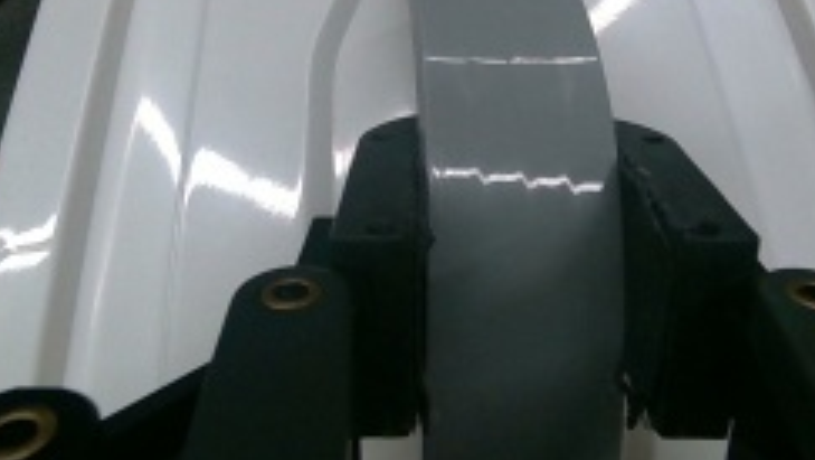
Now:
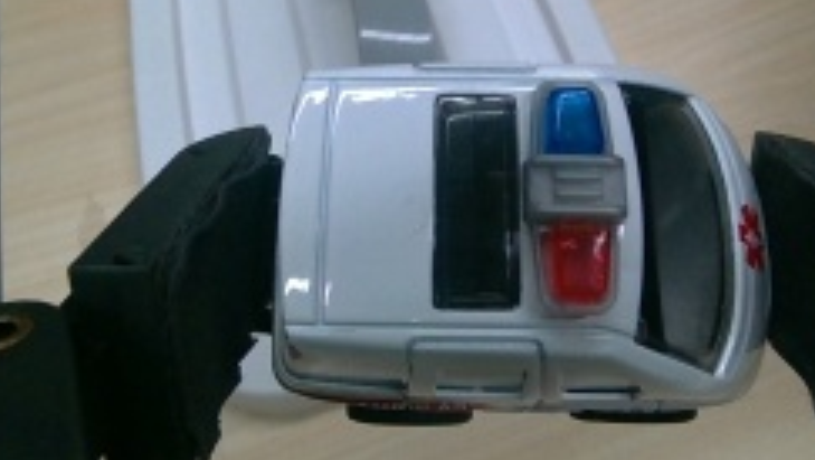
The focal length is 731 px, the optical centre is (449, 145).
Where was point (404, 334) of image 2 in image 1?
out of view
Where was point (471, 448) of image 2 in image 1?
out of view
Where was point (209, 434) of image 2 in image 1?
on the gripper
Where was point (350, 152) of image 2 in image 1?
out of view
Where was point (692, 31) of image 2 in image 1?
hidden
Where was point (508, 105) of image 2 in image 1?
moved
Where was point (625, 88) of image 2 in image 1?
moved
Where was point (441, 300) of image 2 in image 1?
out of view
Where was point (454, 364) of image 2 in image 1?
out of view
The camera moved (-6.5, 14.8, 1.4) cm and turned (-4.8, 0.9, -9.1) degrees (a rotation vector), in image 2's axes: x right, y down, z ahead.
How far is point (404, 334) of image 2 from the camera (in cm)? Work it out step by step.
Match in image 1: out of view, so can't triangulate
Depth ~ 7.7 cm
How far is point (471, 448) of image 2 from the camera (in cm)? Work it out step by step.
Match in image 1: out of view, so can't triangulate
Depth ~ 21.0 cm
